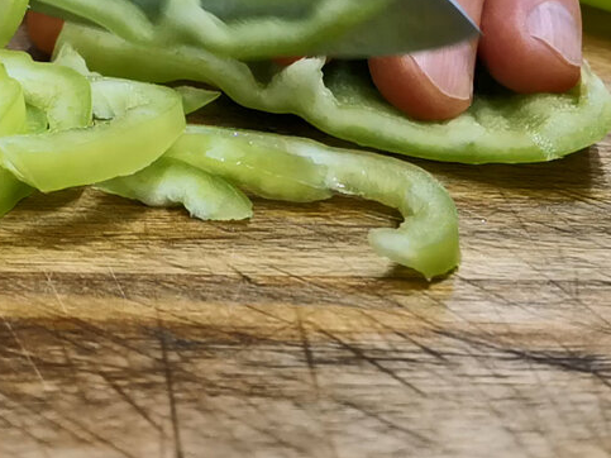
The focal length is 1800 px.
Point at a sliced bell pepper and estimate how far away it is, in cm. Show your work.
Location: (370, 111)
Opposite edges: (60, 43), (597, 138)
Size in pixels = √((597 − 60)² + (138 − 43)²) = 545 px
True size ≈ 11.5 cm
Depth = focal length × true size / size in pixels = 1800 × 11.5 / 545 = 38.0 cm
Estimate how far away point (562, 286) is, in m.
0.330
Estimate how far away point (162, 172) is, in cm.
35.2
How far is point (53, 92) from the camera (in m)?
0.360
